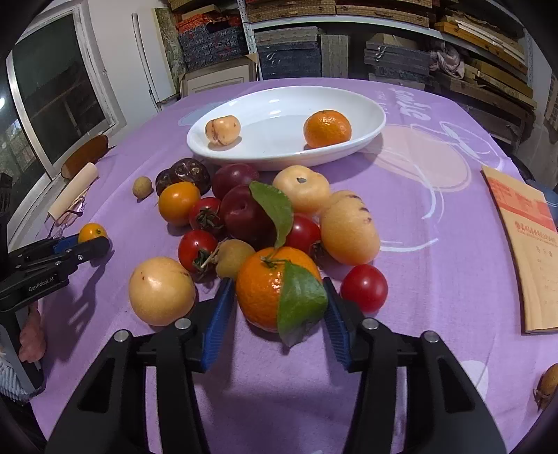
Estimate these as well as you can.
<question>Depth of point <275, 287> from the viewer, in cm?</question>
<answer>Measured from the camera, point <275, 287> is 9.3 cm away.</answer>
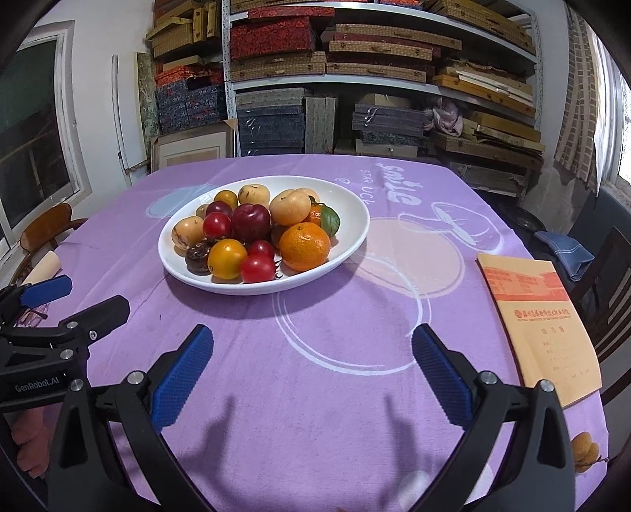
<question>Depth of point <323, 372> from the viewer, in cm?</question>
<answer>Measured from the camera, point <323, 372> is 16.4 cm away.</answer>
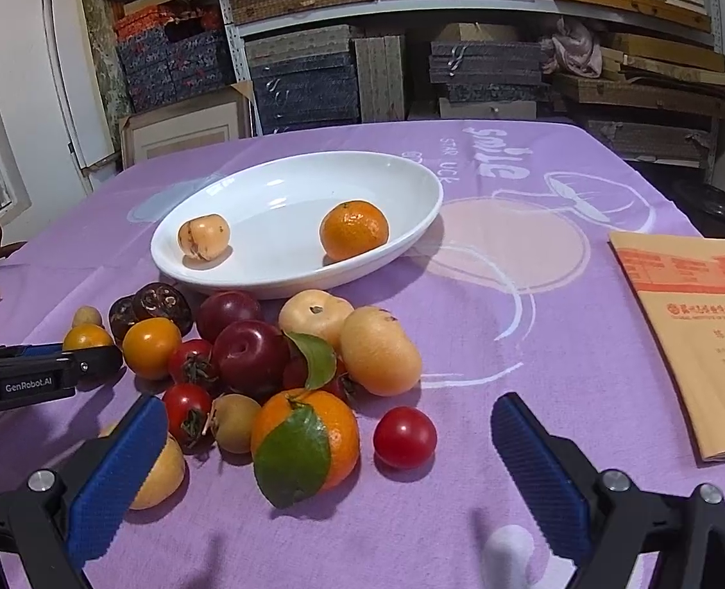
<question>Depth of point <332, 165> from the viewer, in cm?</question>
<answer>Measured from the camera, point <332, 165> is 41.8 cm away.</answer>
